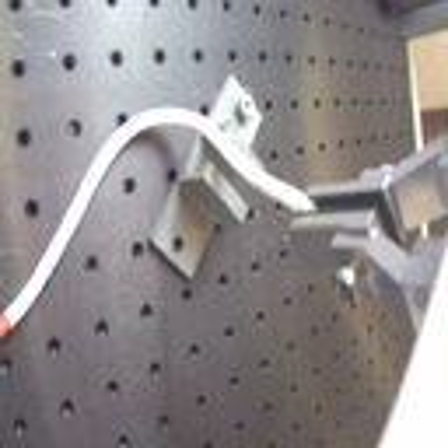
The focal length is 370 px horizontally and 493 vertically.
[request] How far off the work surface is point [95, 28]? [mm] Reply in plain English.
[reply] Relative to the work surface, the height of point [95, 28] is 0 mm.
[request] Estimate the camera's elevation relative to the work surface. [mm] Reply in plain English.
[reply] The camera is 174 mm above the work surface.
